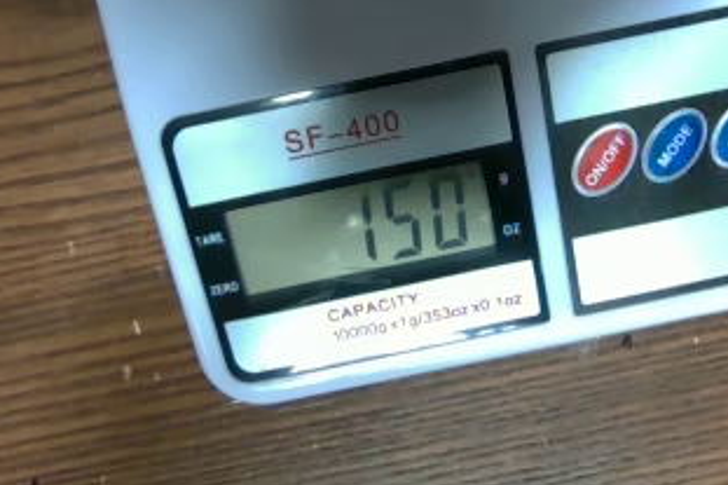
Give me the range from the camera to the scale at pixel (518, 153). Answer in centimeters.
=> 15.1 cm
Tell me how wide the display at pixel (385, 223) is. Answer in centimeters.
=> 1.7 cm
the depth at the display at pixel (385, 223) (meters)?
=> 0.154 m
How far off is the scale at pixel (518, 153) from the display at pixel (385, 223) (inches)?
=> 1.2 in
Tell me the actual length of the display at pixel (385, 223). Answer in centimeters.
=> 5.1 cm
